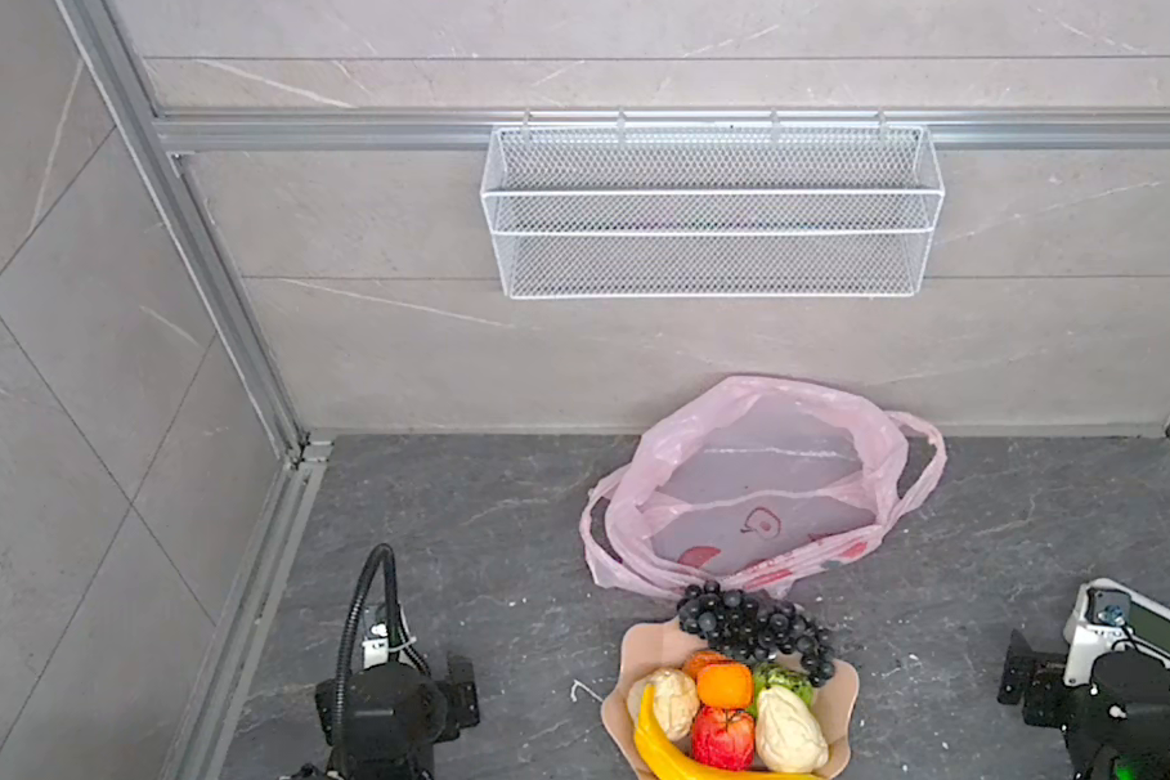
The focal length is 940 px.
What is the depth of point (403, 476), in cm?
119.2
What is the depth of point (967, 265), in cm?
106.8
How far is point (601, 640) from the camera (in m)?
1.03
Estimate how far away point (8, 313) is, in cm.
75.6
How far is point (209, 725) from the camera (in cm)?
99.9
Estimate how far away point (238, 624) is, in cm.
109.8
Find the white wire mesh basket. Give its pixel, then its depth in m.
(581, 224), 0.901 m
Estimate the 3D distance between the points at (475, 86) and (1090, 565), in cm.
84.9
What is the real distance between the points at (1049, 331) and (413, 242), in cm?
75.7
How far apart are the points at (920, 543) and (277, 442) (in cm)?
84.0
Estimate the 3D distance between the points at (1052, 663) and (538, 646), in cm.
53.0
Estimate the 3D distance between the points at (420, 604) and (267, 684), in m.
0.18
